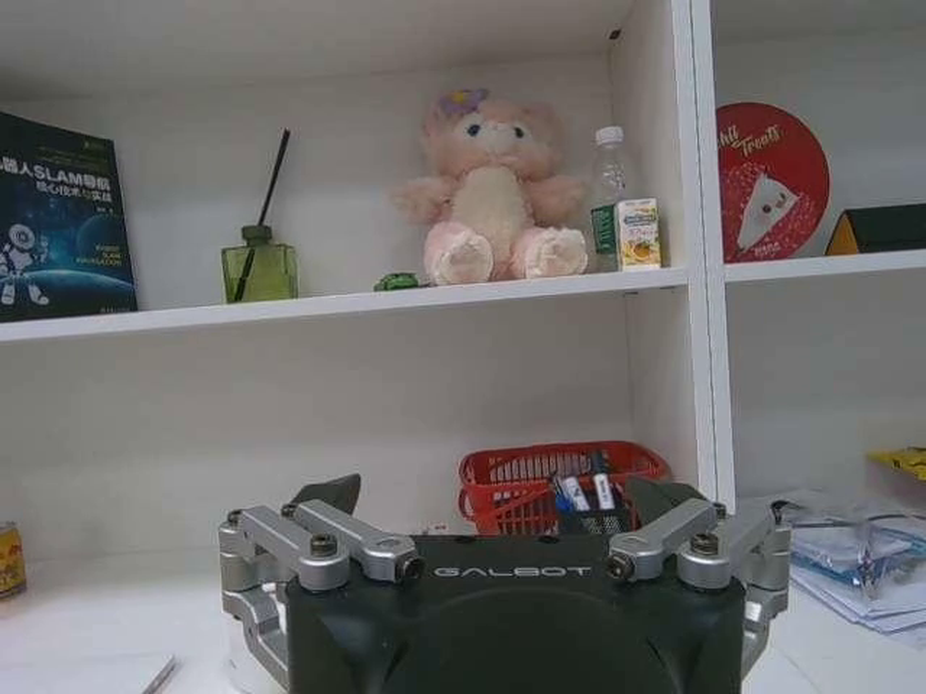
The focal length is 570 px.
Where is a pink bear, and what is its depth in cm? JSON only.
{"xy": [497, 206], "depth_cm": 69.1}
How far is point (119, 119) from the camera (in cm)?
80.0
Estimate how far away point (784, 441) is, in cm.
83.7
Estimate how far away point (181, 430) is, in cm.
83.2
